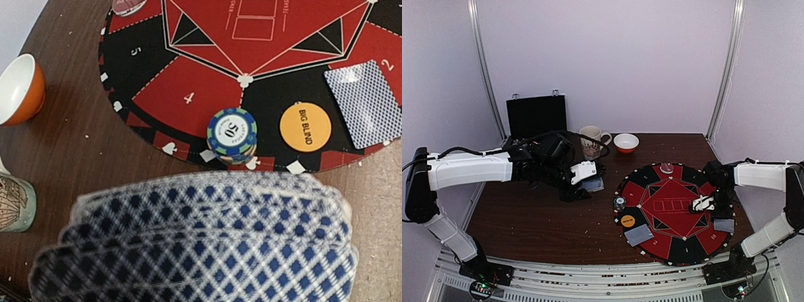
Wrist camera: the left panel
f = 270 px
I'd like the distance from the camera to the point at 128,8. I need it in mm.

356 mm

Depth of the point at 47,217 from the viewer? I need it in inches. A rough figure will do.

12 in

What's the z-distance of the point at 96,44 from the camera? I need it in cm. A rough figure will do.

36 cm

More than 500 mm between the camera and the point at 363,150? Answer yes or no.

no

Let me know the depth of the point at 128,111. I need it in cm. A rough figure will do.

30 cm

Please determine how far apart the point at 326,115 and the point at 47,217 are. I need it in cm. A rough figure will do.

35 cm

